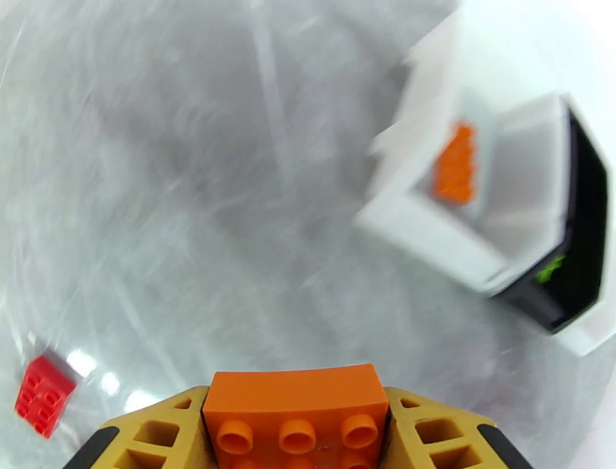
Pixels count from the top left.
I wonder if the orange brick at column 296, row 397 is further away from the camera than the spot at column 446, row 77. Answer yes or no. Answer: No.
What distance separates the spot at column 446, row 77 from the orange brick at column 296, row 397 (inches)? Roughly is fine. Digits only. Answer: 6
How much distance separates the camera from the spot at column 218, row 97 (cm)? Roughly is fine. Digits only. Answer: 18
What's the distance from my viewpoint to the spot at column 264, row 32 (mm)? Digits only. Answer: 186
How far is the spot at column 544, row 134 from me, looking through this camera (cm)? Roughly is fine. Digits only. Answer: 18
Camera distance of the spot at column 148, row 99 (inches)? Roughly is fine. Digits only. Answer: 7
